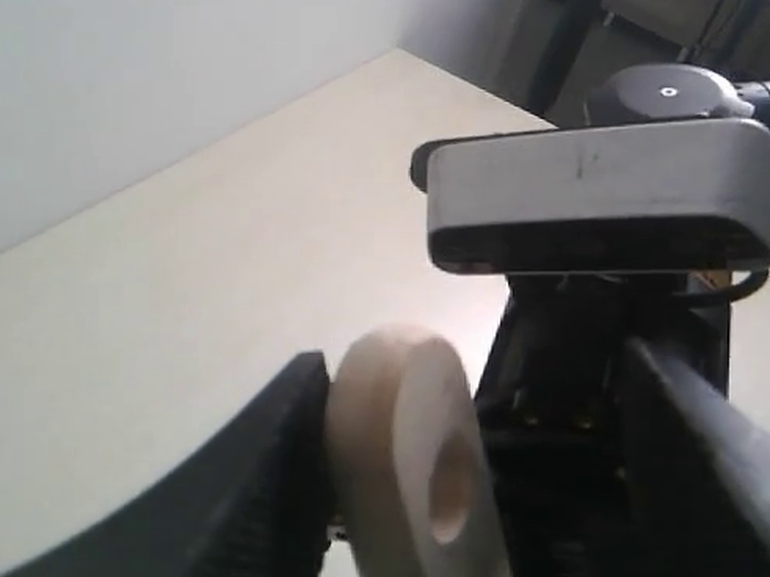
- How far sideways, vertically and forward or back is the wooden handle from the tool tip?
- left by 9 mm, down by 4 mm and back by 16 mm
